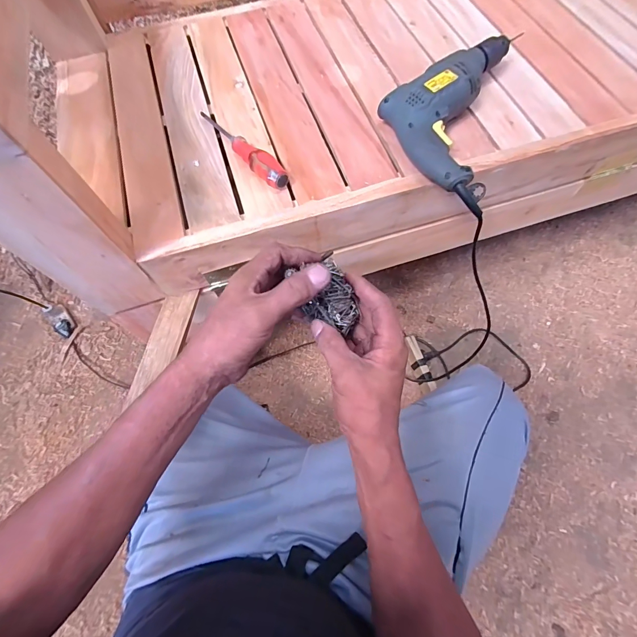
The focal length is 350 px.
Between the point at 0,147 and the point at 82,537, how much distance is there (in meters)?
0.322

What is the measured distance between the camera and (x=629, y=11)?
0.664 meters

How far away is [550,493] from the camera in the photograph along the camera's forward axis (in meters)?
0.754

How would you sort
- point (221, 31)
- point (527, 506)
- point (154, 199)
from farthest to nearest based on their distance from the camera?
point (527, 506)
point (221, 31)
point (154, 199)

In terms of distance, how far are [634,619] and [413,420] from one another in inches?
24.42

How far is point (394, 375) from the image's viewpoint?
0.321 meters

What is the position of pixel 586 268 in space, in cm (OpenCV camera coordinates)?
(76.1, -14.1, 100.0)

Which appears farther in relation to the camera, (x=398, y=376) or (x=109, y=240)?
(x=109, y=240)

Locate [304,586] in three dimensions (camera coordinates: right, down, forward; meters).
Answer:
(-0.016, 0.302, 0.395)

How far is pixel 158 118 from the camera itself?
1.904 ft

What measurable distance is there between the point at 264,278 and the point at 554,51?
0.709 m

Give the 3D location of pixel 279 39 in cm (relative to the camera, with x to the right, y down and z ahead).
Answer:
(-7.3, -52.0, 65.6)

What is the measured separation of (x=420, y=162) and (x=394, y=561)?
0.471m

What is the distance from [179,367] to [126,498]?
11.7 centimetres

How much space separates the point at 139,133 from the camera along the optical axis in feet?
1.867

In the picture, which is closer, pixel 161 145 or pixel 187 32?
pixel 161 145

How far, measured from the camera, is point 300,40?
2.142 feet

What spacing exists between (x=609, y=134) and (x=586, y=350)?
554 mm

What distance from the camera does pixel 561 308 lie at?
0.956 m

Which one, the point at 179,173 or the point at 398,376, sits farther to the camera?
the point at 179,173

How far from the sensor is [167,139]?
1.838 ft

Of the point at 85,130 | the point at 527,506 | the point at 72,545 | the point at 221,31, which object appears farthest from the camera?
the point at 527,506

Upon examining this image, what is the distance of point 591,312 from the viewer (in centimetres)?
93.8
